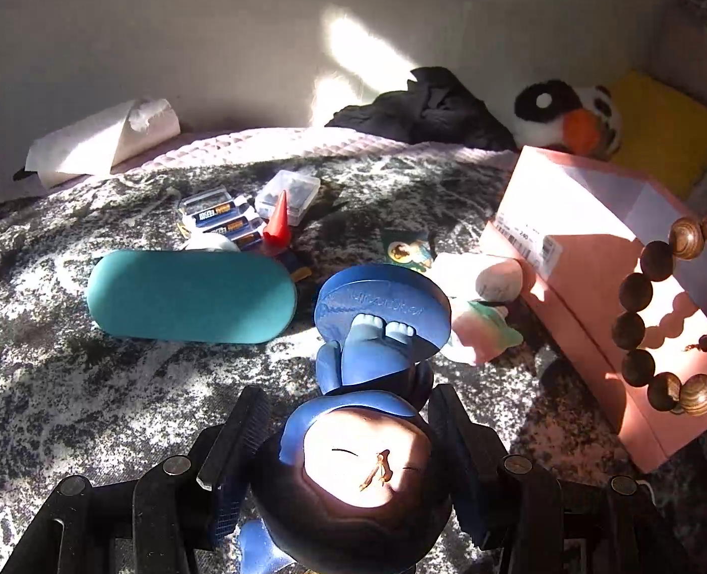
[INFO] bed (x, y): (50, 380)
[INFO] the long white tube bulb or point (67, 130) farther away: No long white tube bulb visible
[INFO] blue figurine (x, y): (367, 405)
